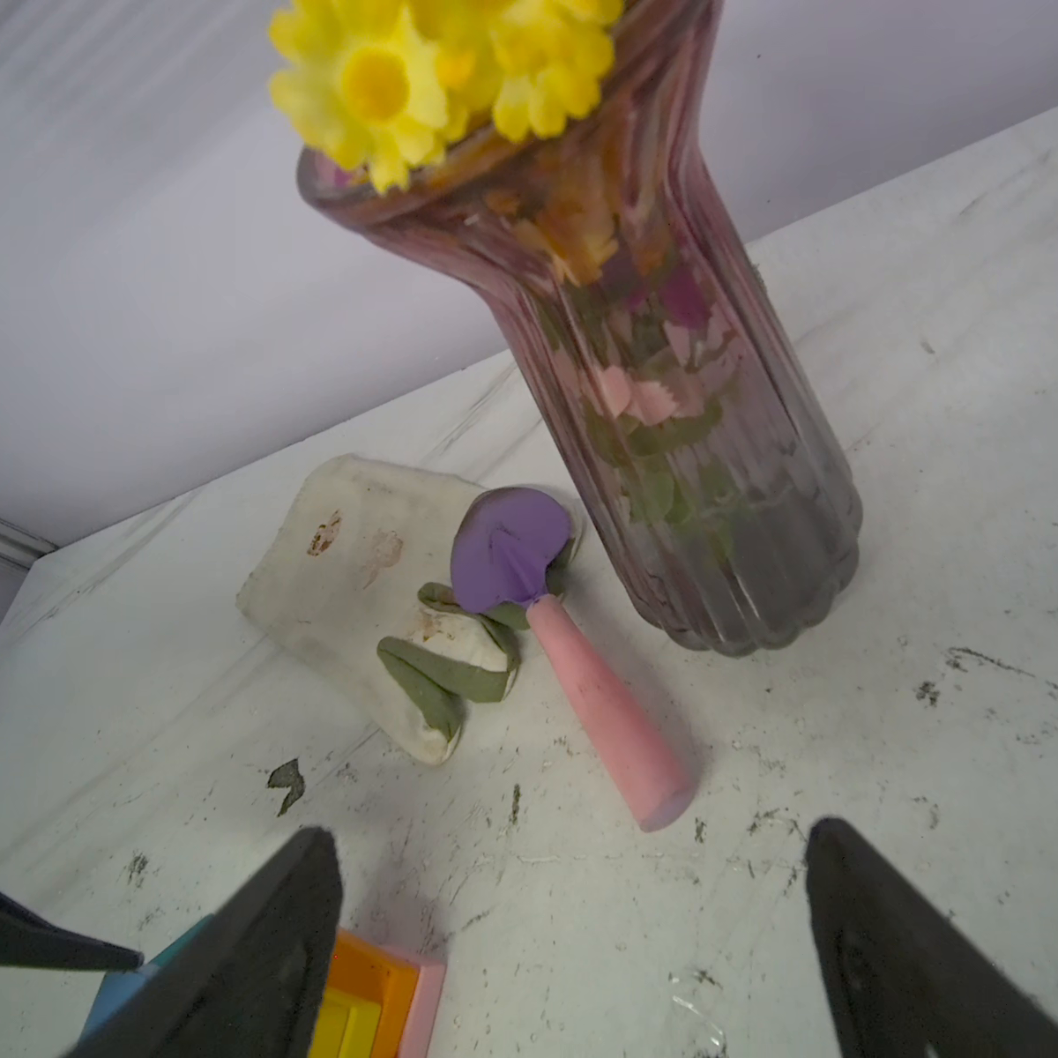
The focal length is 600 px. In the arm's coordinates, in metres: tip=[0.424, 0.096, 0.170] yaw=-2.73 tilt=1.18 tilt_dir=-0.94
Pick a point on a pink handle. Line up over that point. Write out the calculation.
Pink handle: at (636, 755)
Going straight down, the gripper lands at: (775, 927)
Error right in the picture ≈ -0.034 m
Error up in the picture ≈ 0.052 m
Picture right, in the arm's axes = (cos(yaw), sin(yaw)) = (cos(-2.73), sin(-2.73)) = (-0.916, -0.400)
Picture up, in the arm's axes = (-sin(yaw), cos(yaw)) = (0.400, -0.916)
Move = error right × picture right + error up × picture up = -0.034 × (-0.916, -0.400) + 0.052 × (0.400, -0.916) = (0.052, -0.034) m
Goal = tip + move = (0.424, 0.096) + (0.052, -0.034) = (0.476, 0.062) m
Length of the move = √(0.052² + (-0.034)²) = 0.062 m
Lined up to begin with (within 0.02 m)? 0.062 ≥ 0.02, so no
